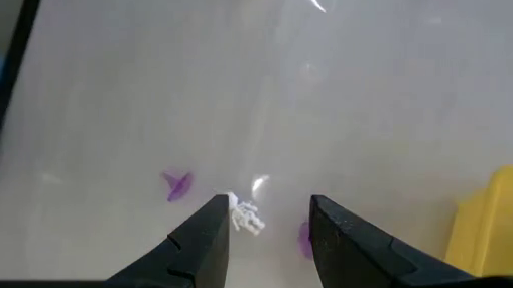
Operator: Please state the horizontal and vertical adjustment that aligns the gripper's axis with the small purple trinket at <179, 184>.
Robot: 5.7 cm to the left / 4.3 cm down.
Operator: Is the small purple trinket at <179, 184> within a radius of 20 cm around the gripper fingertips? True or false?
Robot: True.
